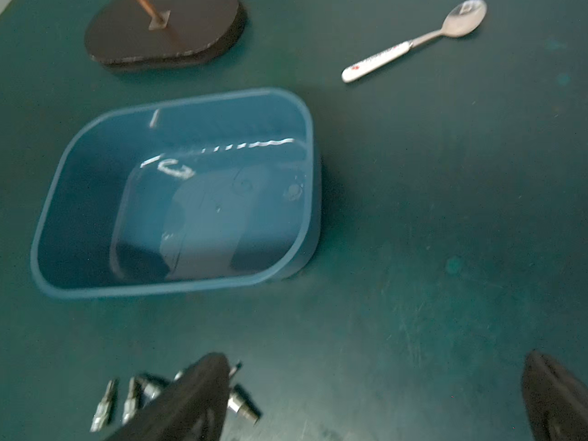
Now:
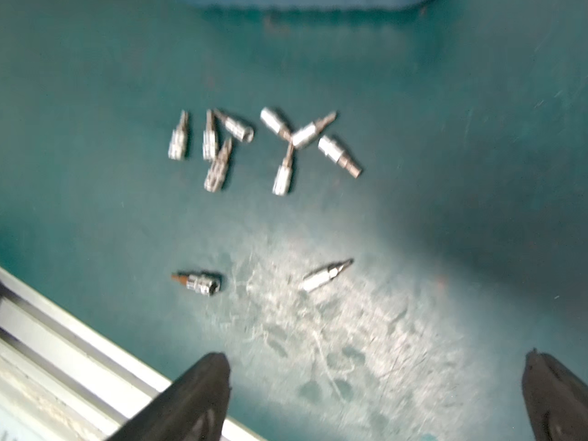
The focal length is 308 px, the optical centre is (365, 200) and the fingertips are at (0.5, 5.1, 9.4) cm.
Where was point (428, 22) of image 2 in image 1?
[308, 278]
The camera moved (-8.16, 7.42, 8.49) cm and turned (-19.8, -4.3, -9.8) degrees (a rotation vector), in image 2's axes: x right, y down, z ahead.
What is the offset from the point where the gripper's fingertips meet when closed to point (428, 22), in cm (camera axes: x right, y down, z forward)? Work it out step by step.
In image 1: (308, 278)
Lens distortion: small, but non-square pixels can throw off triangulation
Depth by eye: about 21.7 cm
Right of the camera: about 4.4 cm
Down from the camera: about -11.7 cm
From the fingertips = (right, down, depth) - fingertips = (4.4, -11.7, 21.7) - (0.5, 5.1, 9.4) = (3.9, -16.8, 12.3) cm
Between the fingers? no
